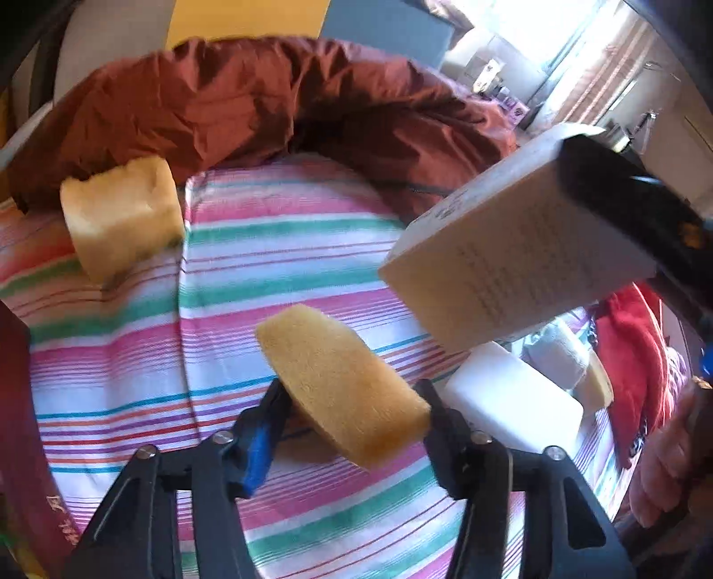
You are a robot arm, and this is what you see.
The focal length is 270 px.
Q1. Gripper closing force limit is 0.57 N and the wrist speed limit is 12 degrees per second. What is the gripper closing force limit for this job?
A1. 0.57 N

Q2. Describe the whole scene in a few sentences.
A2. Two black grippers are at work over a brightly striped cloth, one around a tan-yellow block and the other holding a pale box with print on it. Another yellowish block, a white block and a crumpled rust-red fabric item lie around them. A bright window with a curtain is in the background, and part of a hand shows at the right edge.

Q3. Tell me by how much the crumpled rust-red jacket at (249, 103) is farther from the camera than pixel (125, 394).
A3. 39 millimetres more distance.

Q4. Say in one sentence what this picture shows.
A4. A black gripper is around a yellowish sponge-like block above a striped cloth, while a second black gripper at the right holds a pale box.

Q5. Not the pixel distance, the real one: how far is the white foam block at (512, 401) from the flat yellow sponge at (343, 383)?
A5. About 118 millimetres, straight-line.

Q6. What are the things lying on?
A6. They are lying on a cloth with colourful stripes.

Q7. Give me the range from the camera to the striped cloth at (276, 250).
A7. The striped cloth at (276, 250) sits about 169 millimetres away.

